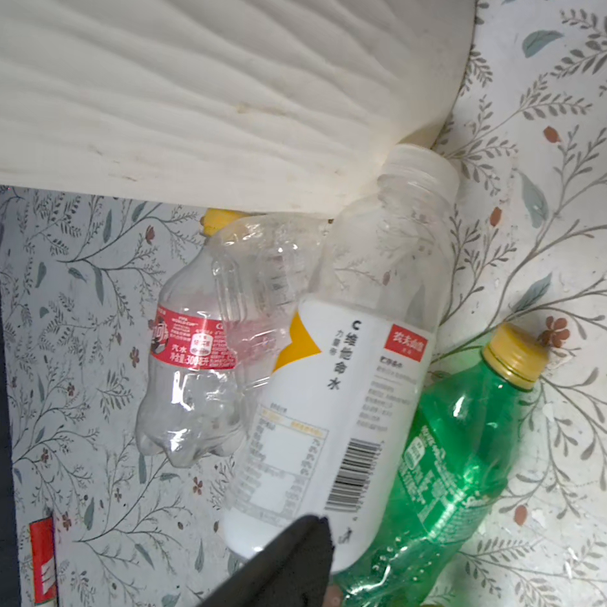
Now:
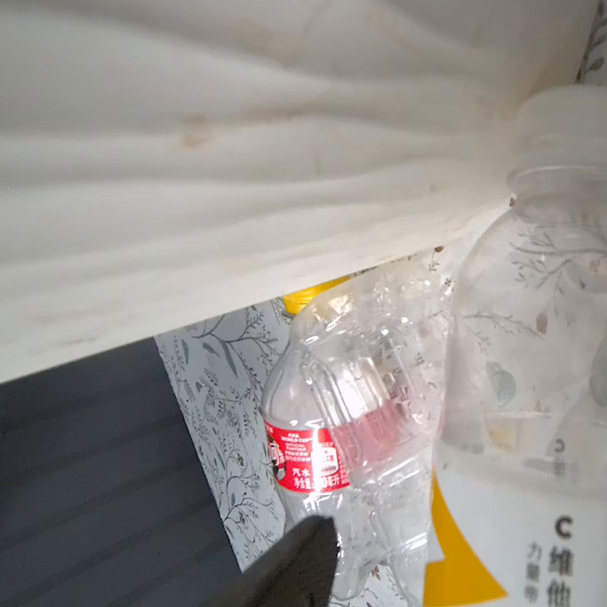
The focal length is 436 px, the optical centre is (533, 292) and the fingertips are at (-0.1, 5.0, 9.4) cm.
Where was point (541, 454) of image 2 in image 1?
[355, 298]
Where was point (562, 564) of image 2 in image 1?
[351, 340]
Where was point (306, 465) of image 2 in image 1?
[185, 344]
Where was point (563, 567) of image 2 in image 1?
[351, 342]
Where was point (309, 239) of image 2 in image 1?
[262, 172]
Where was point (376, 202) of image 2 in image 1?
[305, 168]
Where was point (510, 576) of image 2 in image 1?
[324, 344]
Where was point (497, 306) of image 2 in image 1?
[355, 233]
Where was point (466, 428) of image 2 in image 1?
[321, 283]
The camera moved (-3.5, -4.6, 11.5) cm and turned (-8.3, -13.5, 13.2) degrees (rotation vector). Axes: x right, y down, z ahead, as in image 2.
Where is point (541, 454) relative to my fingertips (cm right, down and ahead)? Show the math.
Same point in image 1: (355, 298)
Lens distortion: small
With the camera's turn undone = (355, 298) rotated by (8.3, 13.5, -13.2) degrees = (464, 263)
Parallax in y = 263 − 454 = -191 px
Pixels from centre = 263 − 292 = -29 px
Depth = (focal length × move down − pixels from centre × move ahead) / parallax = (436 × (-4.6) − (-29) × 11.5) / (-191) = (-2005.6 − (-333.5)) / (-191) = -1672.1 / (-191) = 8.8 cm
Right of the camera ≈ 0.2 cm
Down from the camera ≈ 3.1 cm
From the fingertips = (right, down, depth) − fingertips = (0.2, 3.1, 8.8) − (-0.1, 5.0, 9.4) = (0.3, -1.9, -0.6) cm
Between the fingers? no
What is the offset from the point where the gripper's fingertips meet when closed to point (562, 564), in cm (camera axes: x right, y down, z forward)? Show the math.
Same point in image 1: (351, 340)
Lens distortion: small
With the camera's turn undone = (351, 340) rotated by (8.3, 13.5, -13.2) degrees = (471, 302)
Parallax in y = 302 − 564 = -262 px
Pixels from centre = 302 − 292 = 10 px
Depth = (focal length × move down − pixels from centre × move ahead) / parallax = (436 × (-4.6) − 10 × 11.5) / (-262) = (-2005.6 − 115) / (-262) = -2120.6 / (-262) = 8.1 cm
Right of the camera ≈ 0.6 cm
Down from the camera ≈ 4.7 cm
From the fingertips = (right, down, depth) − fingertips = (0.6, 4.7, 8.1) − (-0.1, 5.0, 9.4) = (0.7, -0.3, -1.3) cm
Between the fingers? yes
